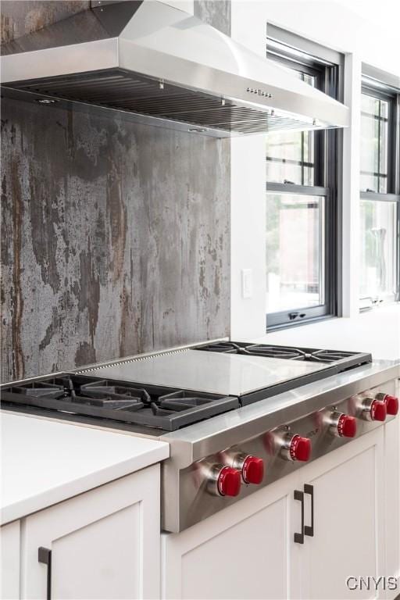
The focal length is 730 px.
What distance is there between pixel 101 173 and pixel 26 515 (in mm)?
1191

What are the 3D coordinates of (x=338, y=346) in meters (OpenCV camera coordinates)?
(0.62, 0.21, 3.28)

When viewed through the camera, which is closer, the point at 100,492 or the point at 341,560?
the point at 100,492

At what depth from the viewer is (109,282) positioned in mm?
2102

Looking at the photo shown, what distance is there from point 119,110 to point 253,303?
3.39 ft

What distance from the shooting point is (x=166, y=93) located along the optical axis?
1.77 meters

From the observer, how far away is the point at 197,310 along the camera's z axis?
2.48 meters

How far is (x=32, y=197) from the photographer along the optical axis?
1.84m

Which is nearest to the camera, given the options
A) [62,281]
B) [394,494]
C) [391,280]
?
[62,281]

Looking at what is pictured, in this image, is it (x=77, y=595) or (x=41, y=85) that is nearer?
(x=77, y=595)

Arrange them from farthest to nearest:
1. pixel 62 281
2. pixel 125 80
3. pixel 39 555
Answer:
pixel 62 281 → pixel 125 80 → pixel 39 555

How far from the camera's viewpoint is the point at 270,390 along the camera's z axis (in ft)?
5.75

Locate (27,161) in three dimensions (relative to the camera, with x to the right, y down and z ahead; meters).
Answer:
(-0.43, -0.35, 1.83)

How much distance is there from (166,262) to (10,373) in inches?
28.4

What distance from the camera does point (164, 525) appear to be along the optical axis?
1369 mm

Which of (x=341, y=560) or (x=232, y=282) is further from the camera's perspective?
(x=232, y=282)

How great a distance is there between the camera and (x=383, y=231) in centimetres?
420

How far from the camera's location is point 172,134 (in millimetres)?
2367

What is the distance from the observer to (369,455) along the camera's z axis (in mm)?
2162

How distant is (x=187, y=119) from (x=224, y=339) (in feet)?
2.69

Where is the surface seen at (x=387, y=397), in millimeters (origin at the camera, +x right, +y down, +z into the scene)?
(541, 281, 2115)

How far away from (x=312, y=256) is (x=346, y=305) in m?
0.28

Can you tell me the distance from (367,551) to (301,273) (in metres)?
1.55
